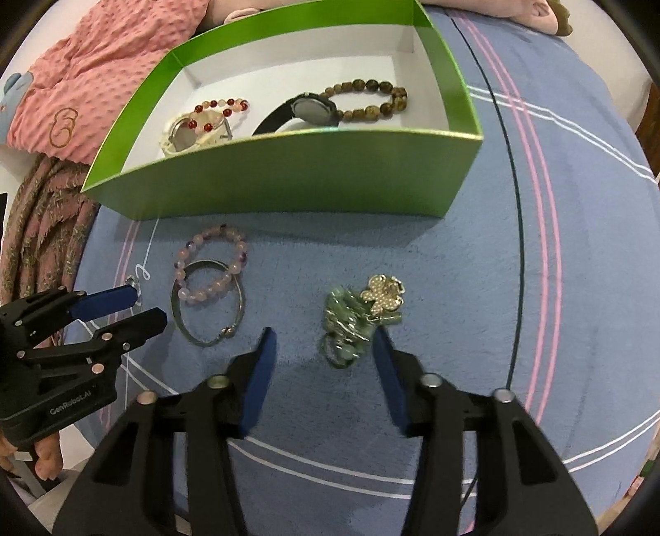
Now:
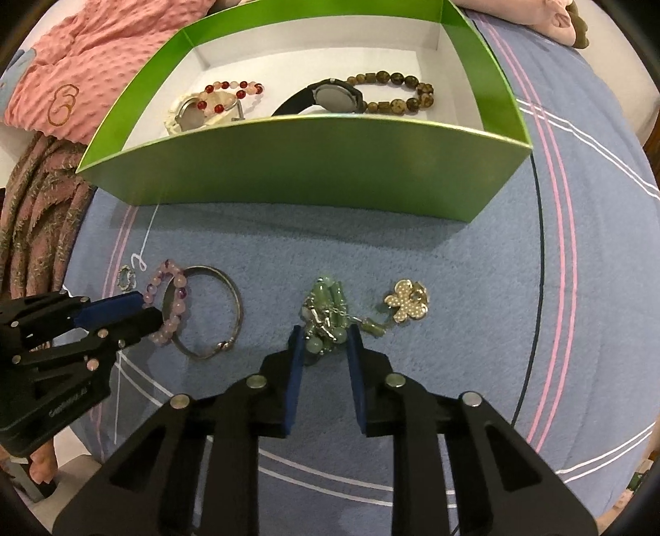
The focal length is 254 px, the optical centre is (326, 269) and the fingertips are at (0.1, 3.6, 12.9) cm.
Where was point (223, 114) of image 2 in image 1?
[212, 132]
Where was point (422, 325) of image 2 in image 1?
[399, 316]
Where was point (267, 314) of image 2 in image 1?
[257, 314]
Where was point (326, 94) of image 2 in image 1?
[303, 107]
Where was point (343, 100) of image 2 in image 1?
[319, 111]
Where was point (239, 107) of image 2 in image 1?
[226, 125]
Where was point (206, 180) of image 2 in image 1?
[199, 193]
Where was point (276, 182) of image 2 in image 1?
[260, 190]
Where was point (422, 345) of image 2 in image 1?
[400, 336]
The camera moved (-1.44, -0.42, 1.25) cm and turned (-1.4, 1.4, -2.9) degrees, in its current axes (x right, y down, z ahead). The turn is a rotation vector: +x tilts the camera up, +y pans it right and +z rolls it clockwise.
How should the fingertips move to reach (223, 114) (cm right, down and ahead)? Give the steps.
In image 1: (212, 132)
Lens distortion: too large to triangulate
Estimated depth ≈ 14.7 cm
Right of the camera ≈ -7.3 cm
Down from the camera ≈ -11.1 cm
Offset = (right, down, depth) − fingertips = (-7.3, -11.1, 14.7) − (0.1, 3.6, 12.9) = (-7.4, -14.7, 1.8) cm
Would closing now pinch that exact spot? no
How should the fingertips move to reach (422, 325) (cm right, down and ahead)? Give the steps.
In image 1: (399, 316)
Lens distortion: too large to triangulate
Estimated depth ≈ 12.4 cm
Right of the camera ≈ 5.1 cm
Down from the camera ≈ 2.9 cm
Offset = (right, down, depth) − fingertips = (5.1, 2.9, 12.4) − (0.1, 3.6, 12.9) = (5.0, -0.7, -0.5) cm
Would closing now pinch that exact spot? maybe
